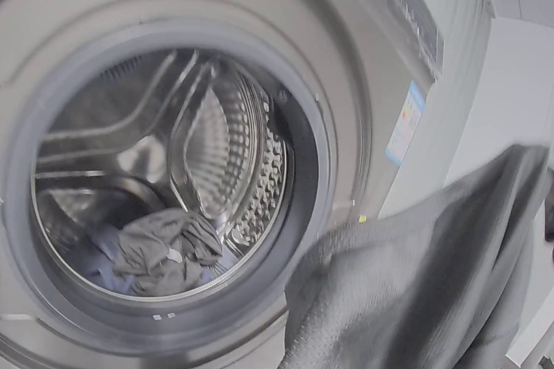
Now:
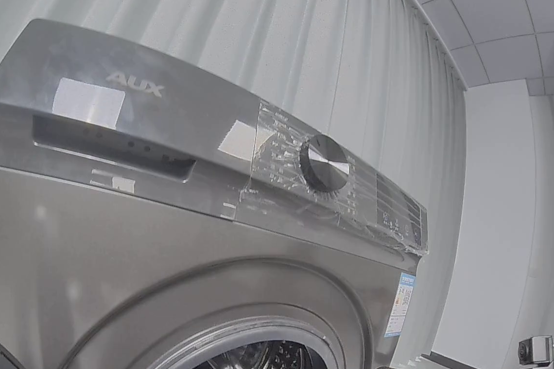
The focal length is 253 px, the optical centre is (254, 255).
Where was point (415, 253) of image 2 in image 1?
[428, 67]
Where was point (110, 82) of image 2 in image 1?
out of view
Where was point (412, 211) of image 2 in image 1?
[430, 23]
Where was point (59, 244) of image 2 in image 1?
out of view
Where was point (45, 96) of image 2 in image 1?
out of view
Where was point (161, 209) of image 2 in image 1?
out of view
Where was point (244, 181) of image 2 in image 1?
out of view
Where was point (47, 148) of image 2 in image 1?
out of view
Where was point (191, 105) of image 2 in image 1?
out of view
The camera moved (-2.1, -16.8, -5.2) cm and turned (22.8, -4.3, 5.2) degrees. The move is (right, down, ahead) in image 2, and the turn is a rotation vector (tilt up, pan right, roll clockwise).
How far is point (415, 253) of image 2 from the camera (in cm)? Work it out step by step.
Match in image 1: (428, 67)
Lens distortion: too large to triangulate
Depth ≈ 37.8 cm
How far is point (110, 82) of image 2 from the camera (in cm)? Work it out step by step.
Match in image 1: out of view, so can't triangulate
Depth ≈ 14.4 cm
